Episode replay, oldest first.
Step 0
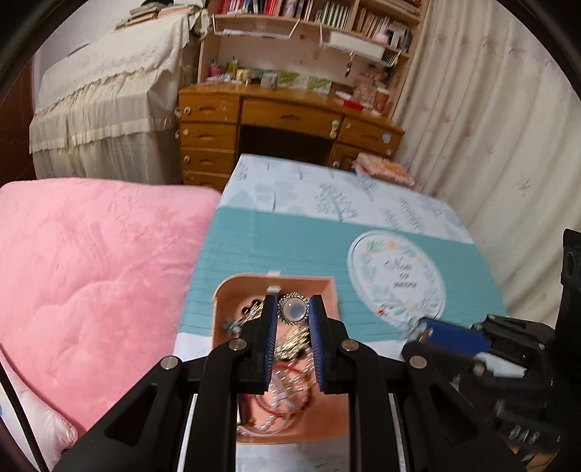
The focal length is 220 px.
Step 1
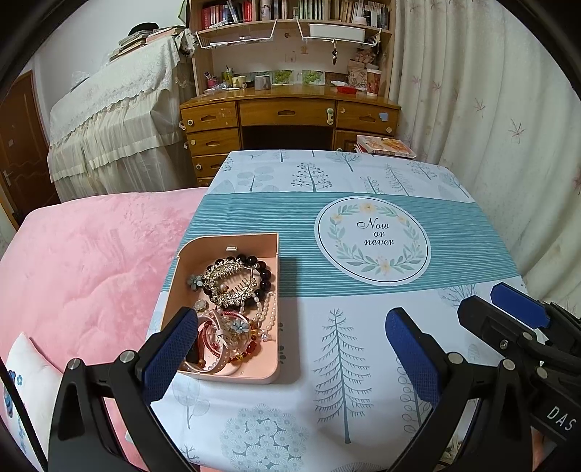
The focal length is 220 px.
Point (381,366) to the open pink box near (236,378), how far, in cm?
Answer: 15.9 centimetres
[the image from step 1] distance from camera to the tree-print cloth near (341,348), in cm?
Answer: 23.1 centimetres
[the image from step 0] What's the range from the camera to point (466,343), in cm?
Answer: 10.2 centimetres
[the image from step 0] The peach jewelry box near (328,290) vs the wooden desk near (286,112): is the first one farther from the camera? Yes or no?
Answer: No
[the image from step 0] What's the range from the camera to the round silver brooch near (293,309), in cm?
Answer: 12.8 centimetres
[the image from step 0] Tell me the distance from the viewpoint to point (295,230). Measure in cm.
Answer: 37.4 centimetres
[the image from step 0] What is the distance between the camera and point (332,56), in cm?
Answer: 106.1 centimetres
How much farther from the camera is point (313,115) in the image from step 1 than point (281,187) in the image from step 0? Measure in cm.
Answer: 53.4 centimetres
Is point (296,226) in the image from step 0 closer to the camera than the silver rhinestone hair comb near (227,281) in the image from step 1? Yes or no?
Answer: No
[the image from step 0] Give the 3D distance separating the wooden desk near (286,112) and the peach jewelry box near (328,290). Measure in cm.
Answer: 97.7 centimetres
